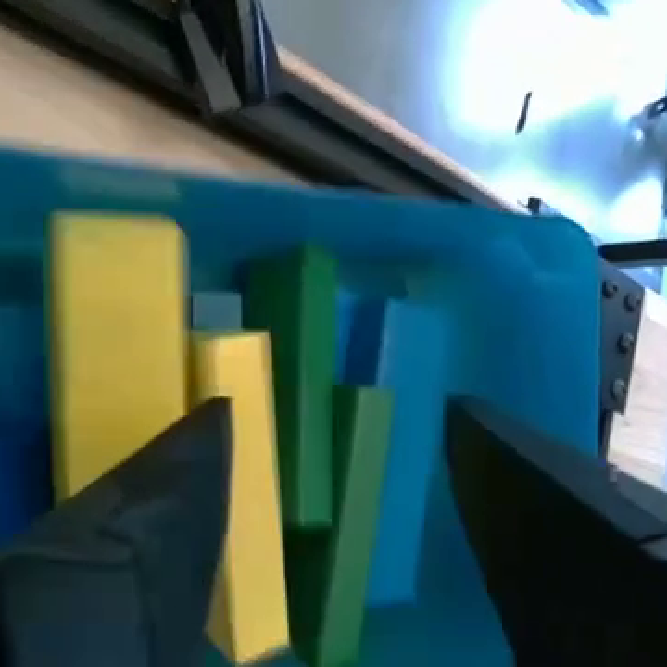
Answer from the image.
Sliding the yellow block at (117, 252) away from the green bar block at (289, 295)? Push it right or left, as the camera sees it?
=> left
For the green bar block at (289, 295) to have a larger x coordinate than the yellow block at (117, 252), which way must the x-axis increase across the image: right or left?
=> right
